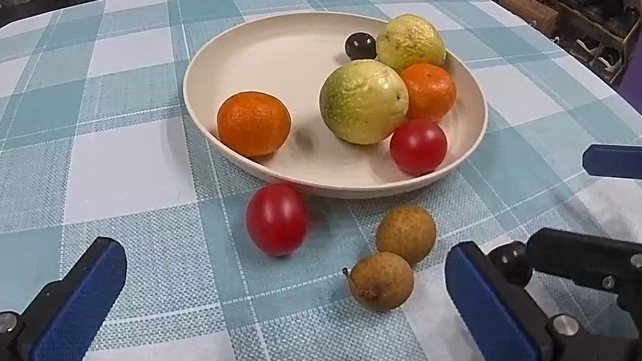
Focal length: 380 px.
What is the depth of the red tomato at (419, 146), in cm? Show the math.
Actual size: about 3.7 cm
Opposite edges: (395, 164), (443, 130)
Apparent size = sqrt((443 - 395)^2 + (164 - 130)^2) = 59 px
Depth = focal length * actual size / apparent size = 380 * 3.7 / 59 = 23.8 cm
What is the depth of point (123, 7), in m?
0.479
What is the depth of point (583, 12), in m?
1.425
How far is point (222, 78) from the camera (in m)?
0.319
